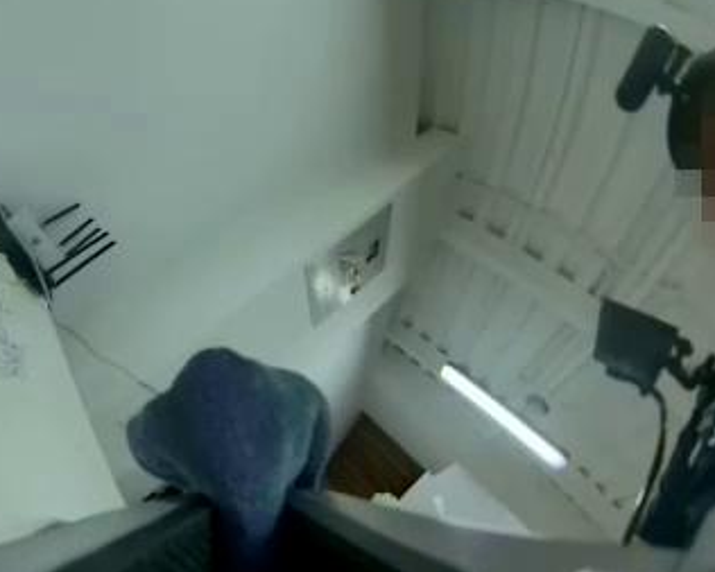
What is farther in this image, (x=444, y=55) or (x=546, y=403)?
(x=546, y=403)

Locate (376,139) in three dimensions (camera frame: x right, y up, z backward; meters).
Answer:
(0.119, 0.725, -1.703)

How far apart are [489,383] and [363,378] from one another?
1.375 metres

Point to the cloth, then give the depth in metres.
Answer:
(231, 428), 0.083 metres

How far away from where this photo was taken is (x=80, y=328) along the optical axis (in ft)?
2.921

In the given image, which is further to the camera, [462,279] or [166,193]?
[462,279]

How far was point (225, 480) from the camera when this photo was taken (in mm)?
77

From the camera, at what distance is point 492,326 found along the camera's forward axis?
2.811m

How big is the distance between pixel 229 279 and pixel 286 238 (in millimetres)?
305

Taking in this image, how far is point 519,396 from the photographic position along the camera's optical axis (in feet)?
9.840

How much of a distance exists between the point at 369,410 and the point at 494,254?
3.201 meters

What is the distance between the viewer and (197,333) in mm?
1120

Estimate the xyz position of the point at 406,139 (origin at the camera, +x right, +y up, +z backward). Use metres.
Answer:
(0.294, 0.808, -1.917)

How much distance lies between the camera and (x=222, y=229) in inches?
48.28

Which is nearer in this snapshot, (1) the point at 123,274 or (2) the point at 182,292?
(1) the point at 123,274

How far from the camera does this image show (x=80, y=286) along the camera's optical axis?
33.02 inches

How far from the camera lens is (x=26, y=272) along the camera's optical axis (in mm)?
482

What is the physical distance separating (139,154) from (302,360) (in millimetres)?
1356
